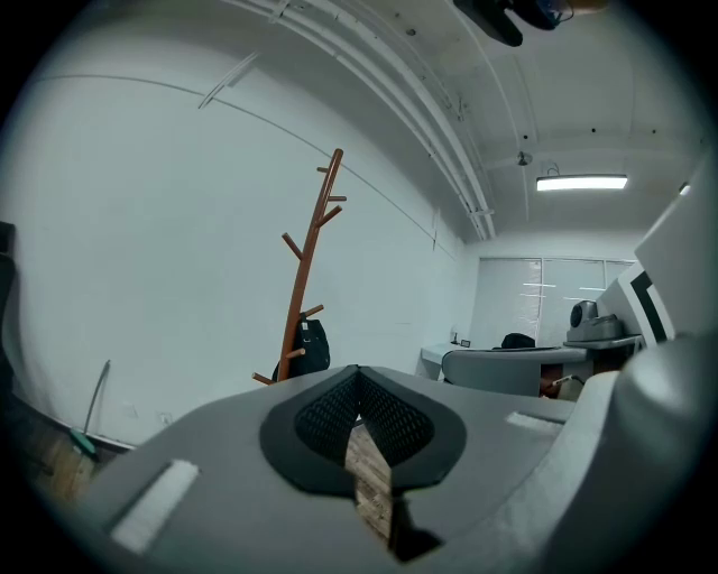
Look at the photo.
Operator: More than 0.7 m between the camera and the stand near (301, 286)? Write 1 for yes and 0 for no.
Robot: 0
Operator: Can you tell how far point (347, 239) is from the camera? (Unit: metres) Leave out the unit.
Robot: 1.125
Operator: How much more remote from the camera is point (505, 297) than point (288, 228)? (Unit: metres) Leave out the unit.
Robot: 1.375
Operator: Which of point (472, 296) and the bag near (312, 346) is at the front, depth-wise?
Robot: bag near (312, 346)
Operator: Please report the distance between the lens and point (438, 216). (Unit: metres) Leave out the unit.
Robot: 2.065
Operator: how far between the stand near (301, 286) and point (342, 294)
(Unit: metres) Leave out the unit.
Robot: 0.676
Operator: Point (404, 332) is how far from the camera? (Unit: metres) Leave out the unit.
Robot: 1.638
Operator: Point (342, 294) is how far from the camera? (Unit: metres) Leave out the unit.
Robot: 1.126
